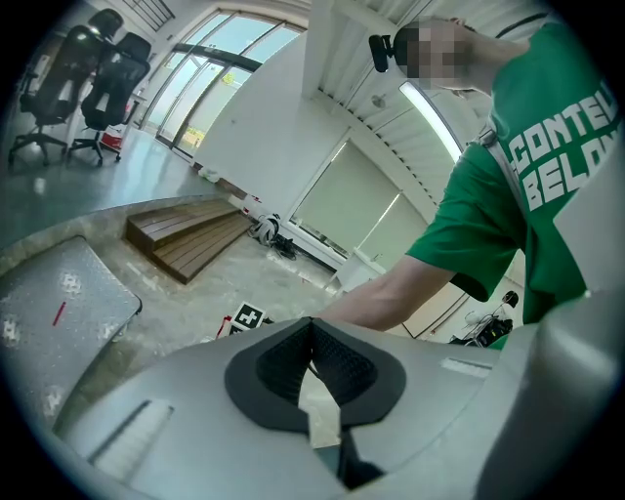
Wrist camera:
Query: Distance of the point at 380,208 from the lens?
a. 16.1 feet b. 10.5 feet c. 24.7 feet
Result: b
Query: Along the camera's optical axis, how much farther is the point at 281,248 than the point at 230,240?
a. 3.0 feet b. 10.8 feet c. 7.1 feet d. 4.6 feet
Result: a
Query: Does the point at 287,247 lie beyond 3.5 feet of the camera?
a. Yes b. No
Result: a
